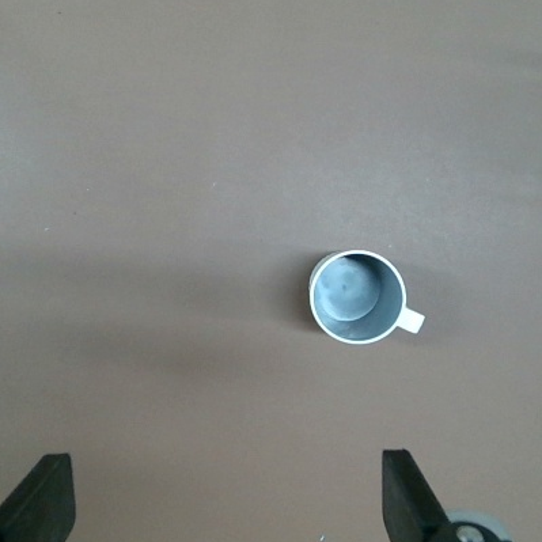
Query: What's the actual width across the cup?
[A] 18.0 cm
[B] 5.0 cm
[C] 9.5 cm
[D] 33.9 cm
Result: [C]
